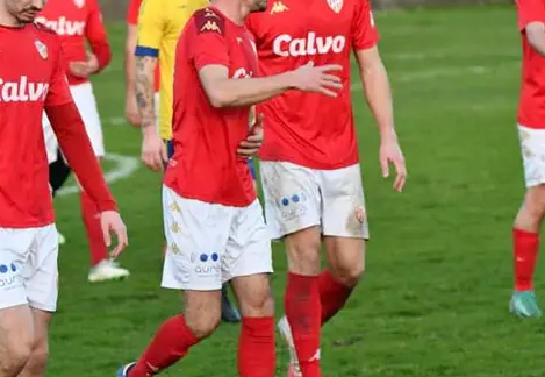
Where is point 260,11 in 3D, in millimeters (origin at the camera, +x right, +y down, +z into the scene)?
(-50, -758, 16474)

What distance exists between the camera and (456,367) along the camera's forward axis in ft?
65.3

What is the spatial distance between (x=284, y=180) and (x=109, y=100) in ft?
97.4

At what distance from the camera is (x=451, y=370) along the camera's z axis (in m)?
19.7

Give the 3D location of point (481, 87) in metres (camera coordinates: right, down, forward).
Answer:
(2.54, -1.22, 46.81)

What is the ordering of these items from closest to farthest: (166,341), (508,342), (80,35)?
1. (166,341)
2. (508,342)
3. (80,35)

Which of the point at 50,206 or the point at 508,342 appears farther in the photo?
the point at 508,342

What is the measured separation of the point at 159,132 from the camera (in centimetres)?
2307

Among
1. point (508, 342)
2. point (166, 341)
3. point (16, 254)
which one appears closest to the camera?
point (16, 254)

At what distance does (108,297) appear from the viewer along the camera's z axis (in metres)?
25.2

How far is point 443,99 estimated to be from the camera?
45209mm

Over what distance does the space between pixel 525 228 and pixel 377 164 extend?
44.0 ft

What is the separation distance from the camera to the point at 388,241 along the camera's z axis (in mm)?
28928

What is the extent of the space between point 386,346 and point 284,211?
3.22 meters

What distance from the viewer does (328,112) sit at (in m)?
18.3

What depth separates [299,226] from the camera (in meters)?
18.2

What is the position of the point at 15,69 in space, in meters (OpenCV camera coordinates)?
(-0.94, -0.43, 14.03)

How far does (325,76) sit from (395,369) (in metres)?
5.40

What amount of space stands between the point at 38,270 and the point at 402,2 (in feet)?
179

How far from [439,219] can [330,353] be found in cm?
963

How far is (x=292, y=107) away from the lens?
722 inches

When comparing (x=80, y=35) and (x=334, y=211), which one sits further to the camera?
(x=80, y=35)
